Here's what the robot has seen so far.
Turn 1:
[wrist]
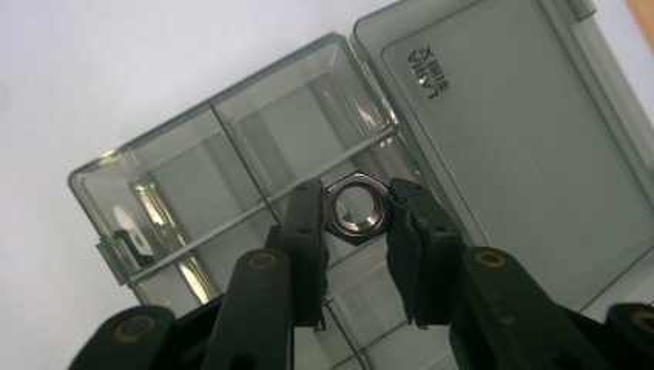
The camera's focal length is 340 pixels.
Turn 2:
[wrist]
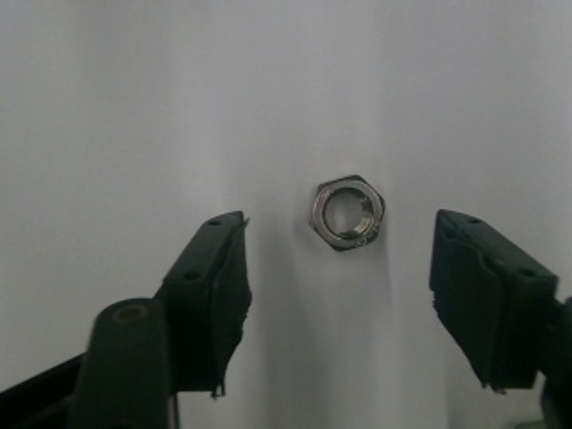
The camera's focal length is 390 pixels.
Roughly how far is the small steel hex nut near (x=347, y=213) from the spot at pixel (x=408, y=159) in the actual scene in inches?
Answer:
1.0 inches.
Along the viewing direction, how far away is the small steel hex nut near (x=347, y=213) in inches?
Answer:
4.7 inches.
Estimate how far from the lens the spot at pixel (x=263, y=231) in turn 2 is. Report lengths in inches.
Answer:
4.7 inches.
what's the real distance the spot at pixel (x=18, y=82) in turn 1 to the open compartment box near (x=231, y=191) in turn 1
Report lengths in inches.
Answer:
4.7 inches.
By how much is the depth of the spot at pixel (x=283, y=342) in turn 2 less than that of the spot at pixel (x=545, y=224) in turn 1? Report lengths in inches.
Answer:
2.3 inches.
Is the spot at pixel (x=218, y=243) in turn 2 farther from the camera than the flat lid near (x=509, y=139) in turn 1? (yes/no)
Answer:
No.
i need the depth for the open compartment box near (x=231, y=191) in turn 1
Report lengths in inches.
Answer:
6.9 inches.
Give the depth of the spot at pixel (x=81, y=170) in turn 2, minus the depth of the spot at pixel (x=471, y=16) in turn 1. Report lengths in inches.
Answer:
-2.1 inches.
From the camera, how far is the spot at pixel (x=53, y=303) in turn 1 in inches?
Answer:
6.6 inches.
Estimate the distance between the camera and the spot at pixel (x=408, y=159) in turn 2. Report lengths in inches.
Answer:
4.7 inches.
